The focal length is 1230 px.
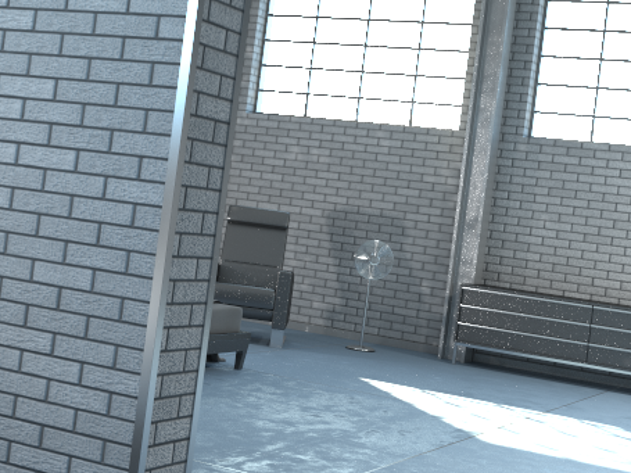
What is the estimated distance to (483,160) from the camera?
35.0ft

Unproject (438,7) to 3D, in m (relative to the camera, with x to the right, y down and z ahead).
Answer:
(1.14, -2.12, 11.33)

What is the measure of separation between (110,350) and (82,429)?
0.26m

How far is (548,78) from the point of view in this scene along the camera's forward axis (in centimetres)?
1085

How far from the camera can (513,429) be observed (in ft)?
24.0

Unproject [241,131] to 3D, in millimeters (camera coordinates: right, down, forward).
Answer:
(-717, -1029, 11965)

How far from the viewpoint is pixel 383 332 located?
1124cm

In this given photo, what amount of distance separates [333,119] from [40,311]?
26.3 ft

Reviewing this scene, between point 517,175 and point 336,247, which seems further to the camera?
point 336,247

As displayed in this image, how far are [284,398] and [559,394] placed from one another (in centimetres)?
276

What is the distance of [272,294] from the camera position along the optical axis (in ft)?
32.4

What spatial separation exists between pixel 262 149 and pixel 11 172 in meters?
7.96

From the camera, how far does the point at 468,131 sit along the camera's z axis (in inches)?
419

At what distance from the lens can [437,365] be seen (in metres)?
10.1

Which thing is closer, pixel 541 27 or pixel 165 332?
pixel 165 332

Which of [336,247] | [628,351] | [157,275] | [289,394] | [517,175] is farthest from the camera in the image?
[336,247]

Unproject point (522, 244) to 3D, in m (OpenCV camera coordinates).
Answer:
(1.79, 0.07, 10.69)

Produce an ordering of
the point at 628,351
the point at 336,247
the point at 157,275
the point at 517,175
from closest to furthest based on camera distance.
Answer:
the point at 157,275
the point at 628,351
the point at 517,175
the point at 336,247

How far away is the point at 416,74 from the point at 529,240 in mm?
1926

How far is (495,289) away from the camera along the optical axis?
10.2 meters

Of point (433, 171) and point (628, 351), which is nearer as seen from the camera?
point (628, 351)

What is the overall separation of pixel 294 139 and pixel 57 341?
8.01 metres

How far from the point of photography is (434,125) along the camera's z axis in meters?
11.3
